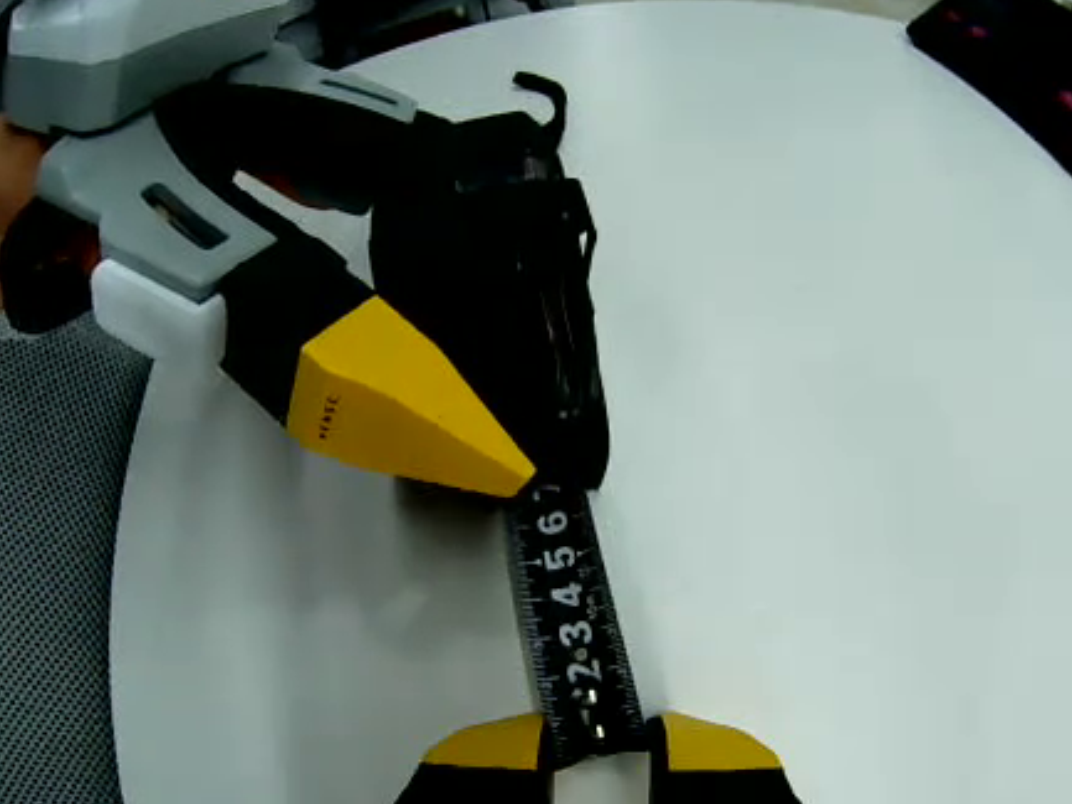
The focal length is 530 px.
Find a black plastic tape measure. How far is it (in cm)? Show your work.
Pixel: (573, 634)
Endpoints: (523, 633), (614, 610)
Size in pixels = √((614 − 523)² + (633 − 610)²) = 94 px
True size ≈ 2.2 cm
Distance from the camera = focal length × true size / size in pixels = 530 × 2.2 / 94 = 12.4 cm
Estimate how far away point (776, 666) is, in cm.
12.8
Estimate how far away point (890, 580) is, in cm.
13.4
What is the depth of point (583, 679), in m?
0.110
